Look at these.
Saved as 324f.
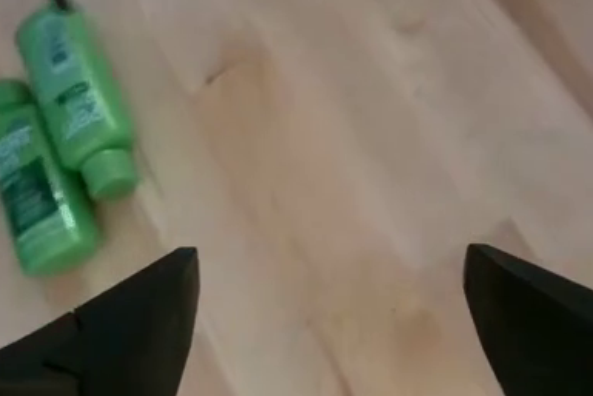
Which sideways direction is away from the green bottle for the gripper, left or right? Right
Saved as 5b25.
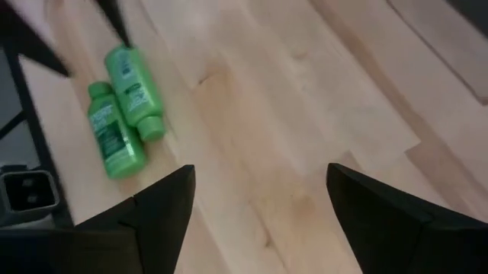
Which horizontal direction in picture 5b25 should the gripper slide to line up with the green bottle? Left
